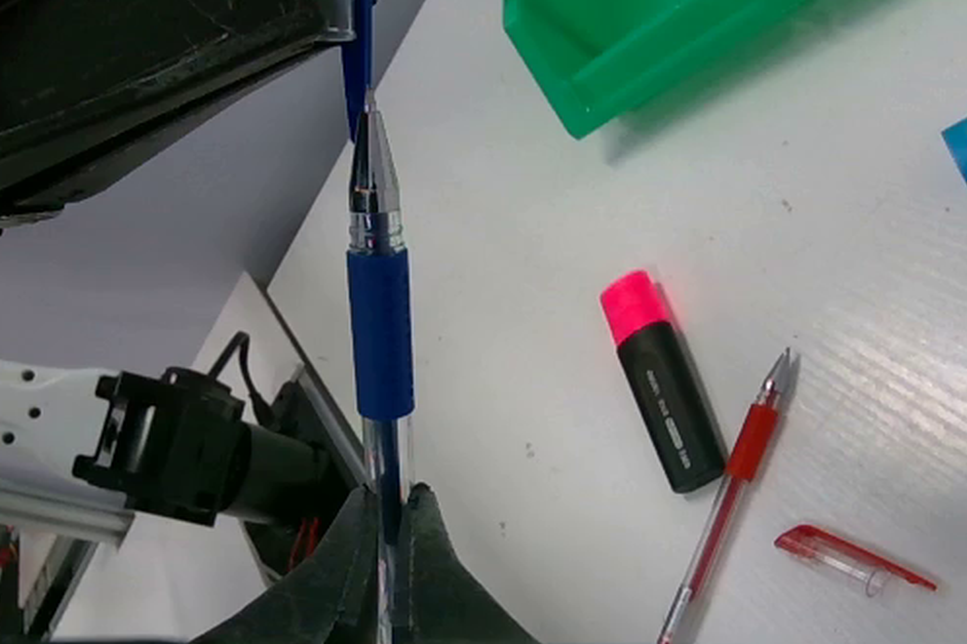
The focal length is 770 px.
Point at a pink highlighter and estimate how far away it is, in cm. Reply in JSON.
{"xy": [656, 367], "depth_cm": 32.5}
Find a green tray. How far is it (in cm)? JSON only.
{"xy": [634, 45], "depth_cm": 35.3}
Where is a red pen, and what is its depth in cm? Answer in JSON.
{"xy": [765, 414], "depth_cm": 28.9}
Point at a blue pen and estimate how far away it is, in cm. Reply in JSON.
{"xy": [379, 289], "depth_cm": 12.4}
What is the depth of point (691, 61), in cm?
35.0
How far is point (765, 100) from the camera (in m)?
0.340
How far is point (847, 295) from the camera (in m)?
0.285
